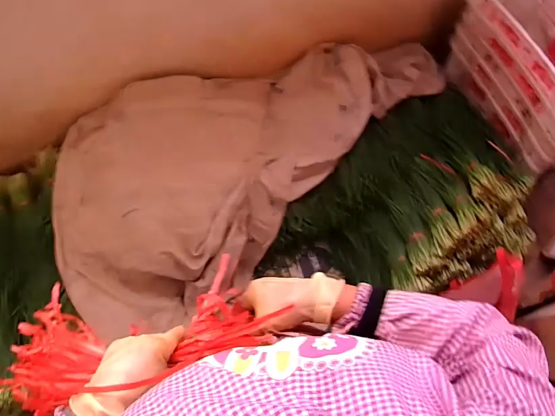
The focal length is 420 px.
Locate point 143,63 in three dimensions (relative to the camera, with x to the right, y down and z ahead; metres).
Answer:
(-0.404, -0.456, 1.190)

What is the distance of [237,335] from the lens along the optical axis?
436 mm

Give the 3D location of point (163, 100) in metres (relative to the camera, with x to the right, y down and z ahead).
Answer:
(-0.355, -0.345, 1.252)

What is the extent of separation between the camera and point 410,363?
32.9 centimetres

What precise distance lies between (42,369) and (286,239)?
1.053m

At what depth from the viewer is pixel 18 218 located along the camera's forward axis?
1256 mm

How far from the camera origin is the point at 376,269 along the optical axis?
1.382 metres

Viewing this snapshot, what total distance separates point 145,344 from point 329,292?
211 mm

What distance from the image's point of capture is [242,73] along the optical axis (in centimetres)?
139.6

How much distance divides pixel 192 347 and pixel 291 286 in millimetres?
135

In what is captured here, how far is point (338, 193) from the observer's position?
1440mm

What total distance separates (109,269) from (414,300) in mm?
1019

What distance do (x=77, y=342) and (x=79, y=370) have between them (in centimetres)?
4.3

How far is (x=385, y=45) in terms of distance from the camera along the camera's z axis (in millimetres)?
1588

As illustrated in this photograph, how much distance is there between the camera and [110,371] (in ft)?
1.340

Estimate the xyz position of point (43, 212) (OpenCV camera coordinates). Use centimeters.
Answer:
(-79.2, 2.5, 125.0)

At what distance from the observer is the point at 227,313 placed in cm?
47.9

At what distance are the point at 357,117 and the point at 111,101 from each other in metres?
0.856
